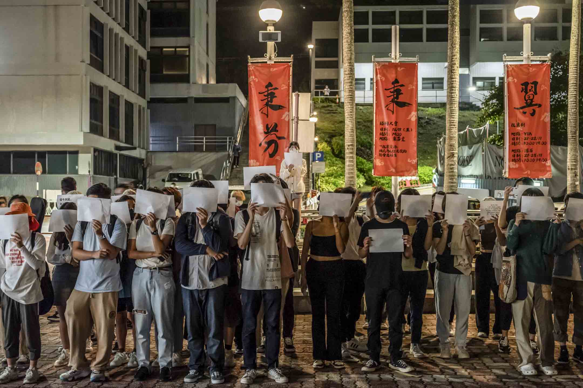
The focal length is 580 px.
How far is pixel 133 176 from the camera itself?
4016 cm

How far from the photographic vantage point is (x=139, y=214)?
7031 millimetres

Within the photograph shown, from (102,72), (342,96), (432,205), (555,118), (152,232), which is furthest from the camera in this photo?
(342,96)

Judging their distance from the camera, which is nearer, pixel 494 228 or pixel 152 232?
pixel 152 232

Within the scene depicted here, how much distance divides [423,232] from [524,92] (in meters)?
7.20

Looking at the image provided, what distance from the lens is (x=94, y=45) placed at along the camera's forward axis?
33594 millimetres

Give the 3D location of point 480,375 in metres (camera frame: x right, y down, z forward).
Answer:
(2.21, 2.13, 6.79)

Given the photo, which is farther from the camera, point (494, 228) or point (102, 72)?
point (102, 72)

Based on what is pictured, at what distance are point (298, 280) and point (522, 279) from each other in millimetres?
4954

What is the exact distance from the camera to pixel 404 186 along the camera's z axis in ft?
120

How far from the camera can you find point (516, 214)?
7020 millimetres

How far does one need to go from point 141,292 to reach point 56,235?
1.42 meters

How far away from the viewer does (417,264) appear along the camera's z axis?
7.59m

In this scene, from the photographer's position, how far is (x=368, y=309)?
23.0 feet

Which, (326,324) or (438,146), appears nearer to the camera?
(326,324)

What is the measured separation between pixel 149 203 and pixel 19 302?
190 centimetres

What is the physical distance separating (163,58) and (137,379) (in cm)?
4108

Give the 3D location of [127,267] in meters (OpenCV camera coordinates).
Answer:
(-2.10, 0.95, 7.43)

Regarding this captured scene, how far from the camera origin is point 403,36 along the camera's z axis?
4862 centimetres

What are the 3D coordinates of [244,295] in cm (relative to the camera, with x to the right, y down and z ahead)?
(-53, 116, 666)

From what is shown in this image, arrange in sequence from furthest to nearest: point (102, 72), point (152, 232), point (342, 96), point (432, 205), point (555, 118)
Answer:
point (342, 96)
point (102, 72)
point (555, 118)
point (432, 205)
point (152, 232)

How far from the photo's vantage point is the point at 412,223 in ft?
25.6

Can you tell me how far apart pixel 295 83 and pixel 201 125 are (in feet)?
44.4
